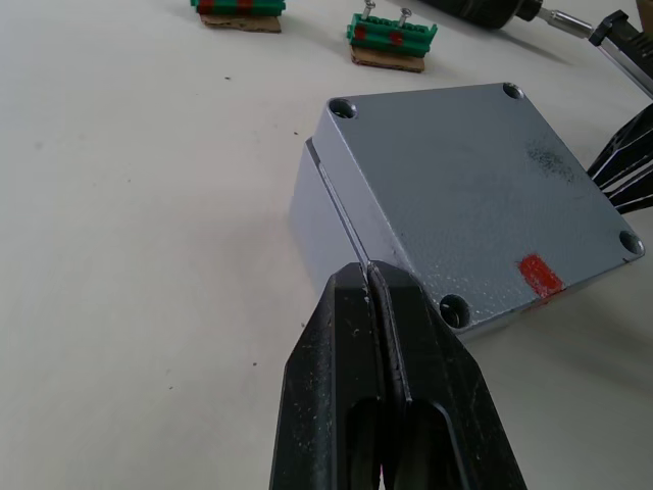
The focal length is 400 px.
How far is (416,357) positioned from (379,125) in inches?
2.76

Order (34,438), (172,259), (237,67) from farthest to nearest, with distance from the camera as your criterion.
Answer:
(237,67) → (172,259) → (34,438)

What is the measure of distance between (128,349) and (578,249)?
0.135 meters

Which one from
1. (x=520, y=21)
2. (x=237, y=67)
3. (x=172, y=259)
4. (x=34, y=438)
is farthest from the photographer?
(x=520, y=21)

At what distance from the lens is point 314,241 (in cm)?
12.9

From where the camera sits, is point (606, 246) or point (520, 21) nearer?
point (606, 246)

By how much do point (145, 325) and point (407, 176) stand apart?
91mm

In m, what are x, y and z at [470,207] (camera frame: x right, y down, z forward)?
(0.038, -0.010, 0.106)

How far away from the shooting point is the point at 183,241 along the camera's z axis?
14.2cm

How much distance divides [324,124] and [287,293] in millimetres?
60

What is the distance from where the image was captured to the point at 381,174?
0.103 meters

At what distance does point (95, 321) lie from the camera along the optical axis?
4.81 inches

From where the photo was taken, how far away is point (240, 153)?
0.549 feet

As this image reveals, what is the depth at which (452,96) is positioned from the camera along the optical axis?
0.125m

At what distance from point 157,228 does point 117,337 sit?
0.131ft

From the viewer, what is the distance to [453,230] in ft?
0.332

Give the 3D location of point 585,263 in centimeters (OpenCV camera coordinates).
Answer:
(7.3, 0.6, 11.2)

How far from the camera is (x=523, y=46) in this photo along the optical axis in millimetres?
272

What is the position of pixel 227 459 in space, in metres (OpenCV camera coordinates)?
(-0.028, 0.061, 0.112)

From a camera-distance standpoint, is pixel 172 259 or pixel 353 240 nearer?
pixel 353 240

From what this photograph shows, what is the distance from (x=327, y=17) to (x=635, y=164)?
6.89 inches

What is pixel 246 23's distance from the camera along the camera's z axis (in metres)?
0.207

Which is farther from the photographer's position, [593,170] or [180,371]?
[593,170]
